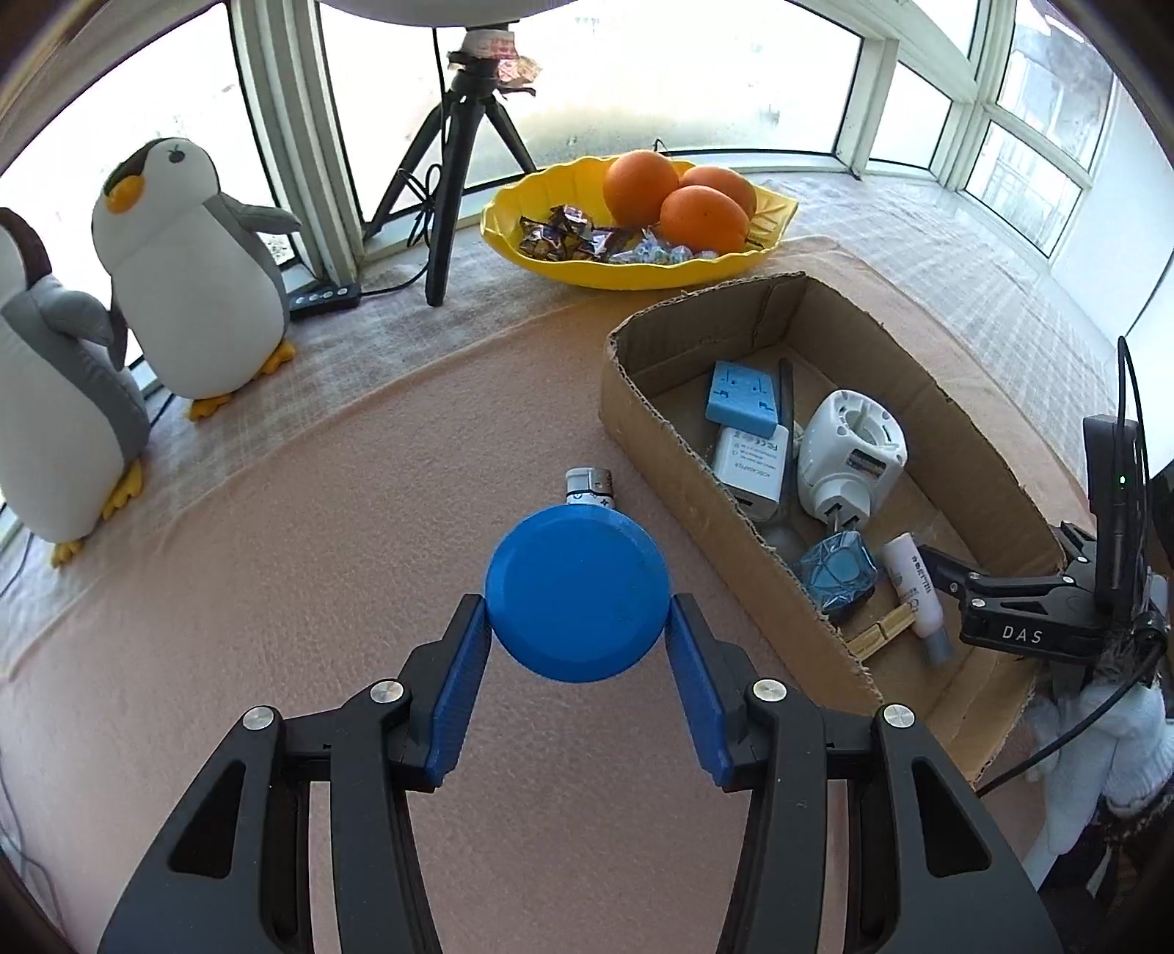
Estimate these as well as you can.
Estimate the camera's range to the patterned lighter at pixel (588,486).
21.9 cm
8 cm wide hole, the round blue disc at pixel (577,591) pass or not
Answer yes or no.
yes
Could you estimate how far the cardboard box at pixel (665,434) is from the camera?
17.3 cm
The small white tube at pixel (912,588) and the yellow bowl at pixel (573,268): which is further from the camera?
the yellow bowl
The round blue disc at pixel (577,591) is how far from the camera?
10.9 cm
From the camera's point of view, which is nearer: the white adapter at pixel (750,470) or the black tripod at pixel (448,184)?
the white adapter
